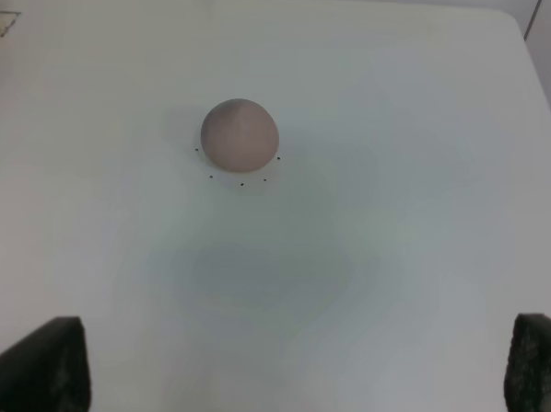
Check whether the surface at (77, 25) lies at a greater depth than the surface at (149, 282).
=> yes
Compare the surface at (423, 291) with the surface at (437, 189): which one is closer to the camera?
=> the surface at (423, 291)
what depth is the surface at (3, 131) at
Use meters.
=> roughly 0.537 m
